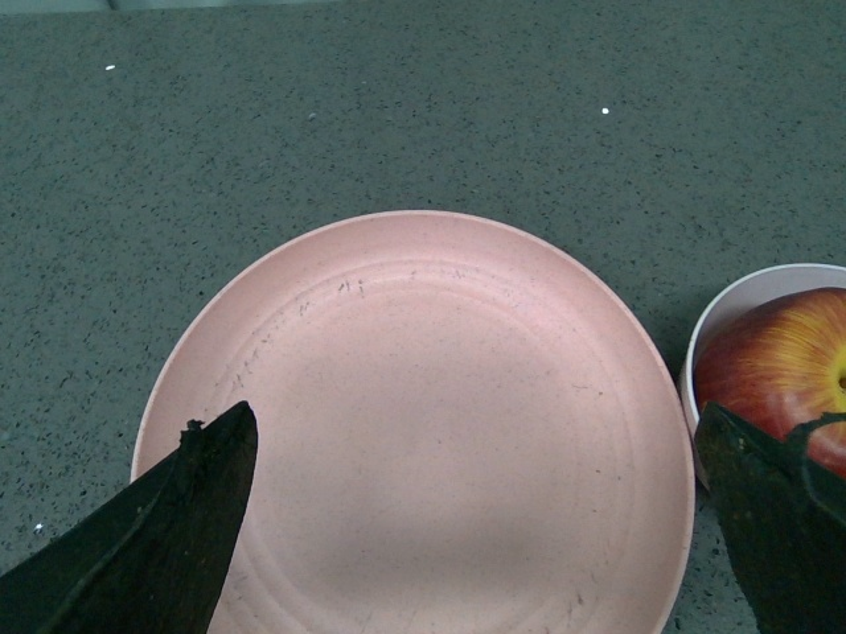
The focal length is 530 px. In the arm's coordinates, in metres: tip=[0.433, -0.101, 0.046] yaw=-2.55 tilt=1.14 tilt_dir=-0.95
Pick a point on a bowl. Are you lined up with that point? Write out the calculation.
Bowl: pixel (764, 284)
Where the gripper would land if lowered straight down: (462, 564)
Gap right in the image ≈ 0.133 m
Gap up in the image ≈ 0.102 m
Image right, in the arm's axes = (cos(yaw), sin(yaw)) = (cos(-2.55), sin(-2.55)) = (-0.830, -0.558)
Image up, in the arm's axes = (-sin(yaw), cos(yaw)) = (0.558, -0.830)
Move = gap right × image right + gap up × image up = 0.133 × (-0.830, -0.558) + 0.102 × (0.558, -0.830) = (-0.053, -0.159) m
New position = tip + move = (0.433, -0.101) + (-0.053, -0.159) = (0.380, -0.260) m
Length of the move = √((-0.053)² + (-0.159)²) = 0.168 m
Lined up (within 0.02 m)? 0.168 ≥ 0.02, so no
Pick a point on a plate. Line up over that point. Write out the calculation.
Plate: pixel (473, 468)
Where the gripper would land if lowered straight down: (462, 564)
Gap right in the image ≈ 0.006 m
Gap up in the image ≈ 0.037 m
Image right, in the arm's axes = (cos(yaw), sin(yaw)) = (cos(-2.55), sin(-2.55)) = (-0.830, -0.558)
Image up, in the arm's axes = (-sin(yaw), cos(yaw)) = (0.558, -0.830)
Move = gap right × image right + gap up × image up = 0.006 × (-0.830, -0.558) + 0.037 × (0.558, -0.830) = (0.016, -0.034) m
New position = tip + move = (0.433, -0.101) + (0.016, -0.034) = (0.449, -0.135) m
Length of the move = √(0.016² + (-0.034)²) = 0.038 m
Lined up to begin with (within 0.02 m)? 0.038 ≥ 0.02, so no
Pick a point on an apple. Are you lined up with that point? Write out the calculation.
Apple: pixel (773, 366)
Where the gripper would land if lowered straight down: (462, 564)
Gap right in the image ≈ 0.106 m
Gap up in the image ≈ 0.048 m
Image right, in the arm's axes = (cos(yaw), sin(yaw)) = (cos(-2.55), sin(-2.55)) = (-0.830, -0.558)
Image up, in the arm's axes = (-sin(yaw), cos(yaw)) = (0.558, -0.830)
Move = gap right × image right + gap up × image up = 0.106 × (-0.830, -0.558) + 0.048 × (0.558, -0.830) = (-0.061, -0.099) m
New position = tip + move = (0.433, -0.101) + (-0.061, -0.099) = (0.372, -0.200) m
Length of the move = √((-0.061)² + (-0.099)²) = 0.116 m
Lined up (within 0.02 m)? 0.116 ≥ 0.02, so no
